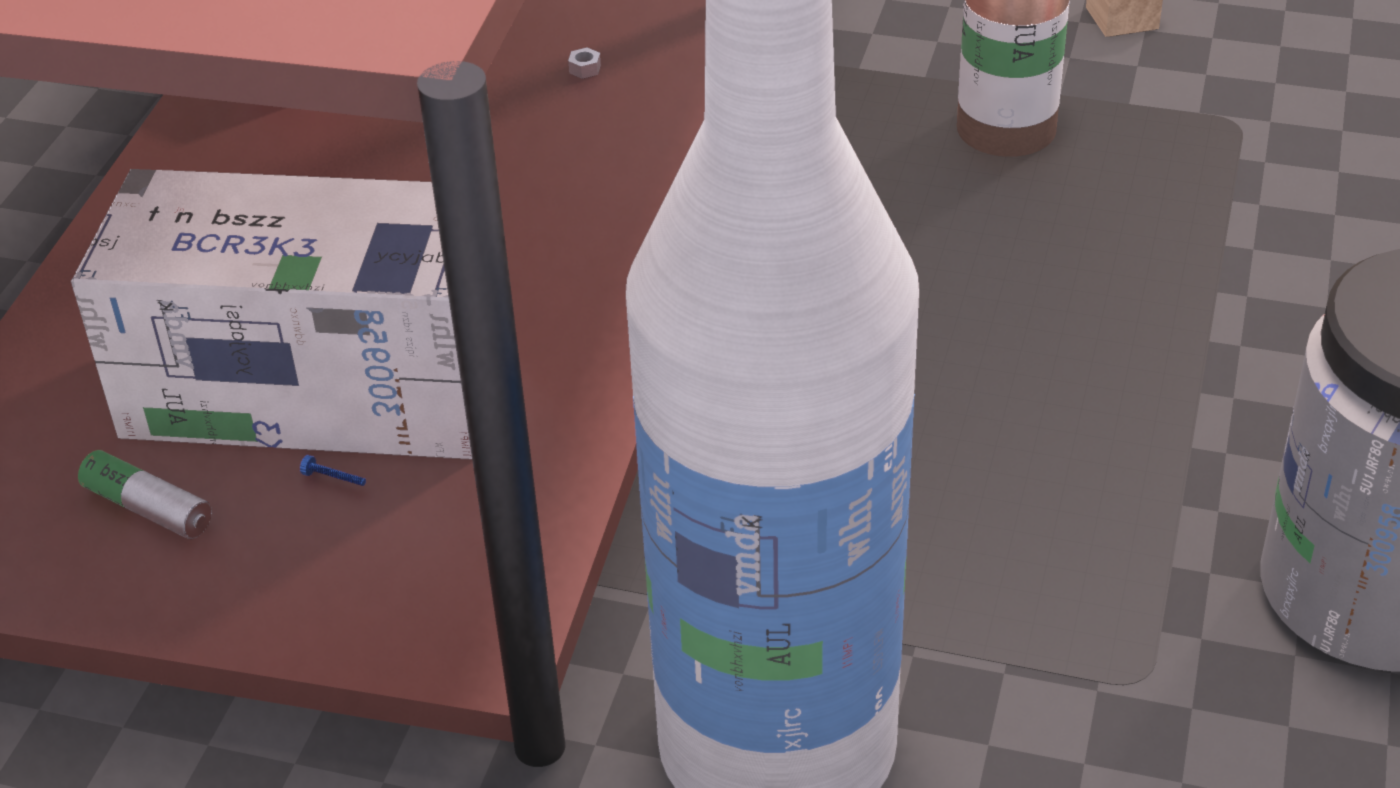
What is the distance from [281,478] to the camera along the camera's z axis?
0.748m

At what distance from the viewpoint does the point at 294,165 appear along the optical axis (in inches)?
34.93

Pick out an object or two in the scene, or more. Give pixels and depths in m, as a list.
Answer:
- bolt [312,467]: 0.745 m
- battery [145,494]: 0.725 m

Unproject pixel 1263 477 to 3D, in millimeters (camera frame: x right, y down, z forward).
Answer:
(201, 30, 752)

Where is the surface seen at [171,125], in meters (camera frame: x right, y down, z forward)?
(-0.228, -0.116, 0.912)

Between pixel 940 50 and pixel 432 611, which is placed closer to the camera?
pixel 432 611

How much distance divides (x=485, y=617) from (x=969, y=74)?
33.4cm

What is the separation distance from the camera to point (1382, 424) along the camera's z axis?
0.619 metres

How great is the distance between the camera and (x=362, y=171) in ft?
2.896

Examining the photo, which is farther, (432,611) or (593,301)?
(593,301)

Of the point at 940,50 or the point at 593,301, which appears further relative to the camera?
the point at 940,50

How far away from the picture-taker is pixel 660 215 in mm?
533

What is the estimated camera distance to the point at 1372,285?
63.9 centimetres

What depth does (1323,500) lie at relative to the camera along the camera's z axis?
0.650 metres

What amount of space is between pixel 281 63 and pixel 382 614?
24.3cm

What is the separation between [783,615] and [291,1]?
8.20 inches

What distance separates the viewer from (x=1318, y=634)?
68.1 centimetres

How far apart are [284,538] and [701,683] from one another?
7.45 inches
